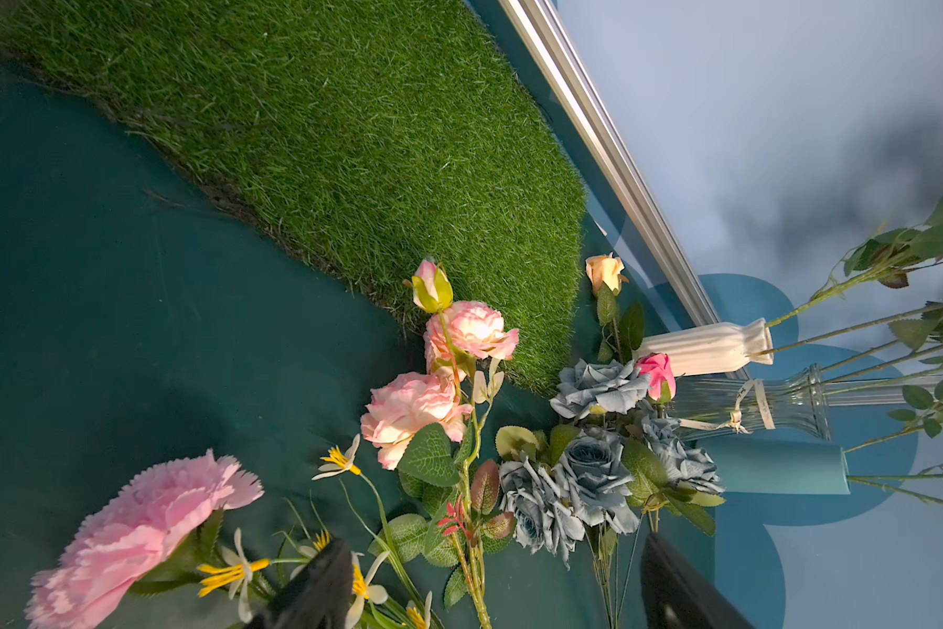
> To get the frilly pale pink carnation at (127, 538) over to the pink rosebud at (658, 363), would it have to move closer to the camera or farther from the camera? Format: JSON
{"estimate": "farther"}
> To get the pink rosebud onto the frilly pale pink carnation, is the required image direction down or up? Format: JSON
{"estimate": "down"}
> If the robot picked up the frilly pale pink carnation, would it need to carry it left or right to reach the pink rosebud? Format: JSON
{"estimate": "right"}
